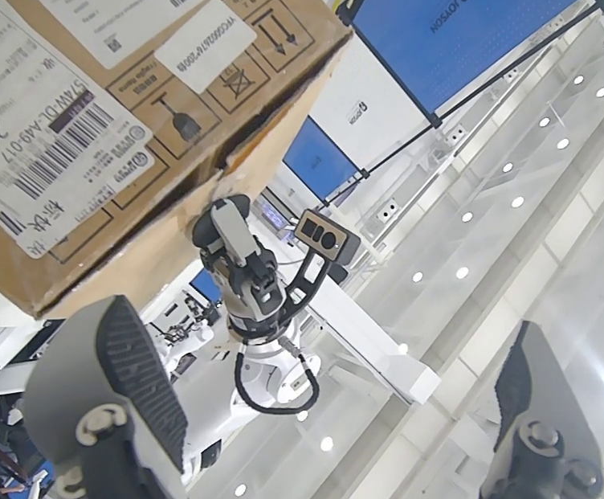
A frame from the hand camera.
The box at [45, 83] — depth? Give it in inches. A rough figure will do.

7

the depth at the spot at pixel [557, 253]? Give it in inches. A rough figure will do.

209

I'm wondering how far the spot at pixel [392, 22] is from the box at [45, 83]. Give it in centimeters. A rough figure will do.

297

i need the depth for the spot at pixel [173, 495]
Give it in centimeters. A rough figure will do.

8

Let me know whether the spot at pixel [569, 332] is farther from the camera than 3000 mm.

Yes

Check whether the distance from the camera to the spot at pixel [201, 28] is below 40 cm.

Yes

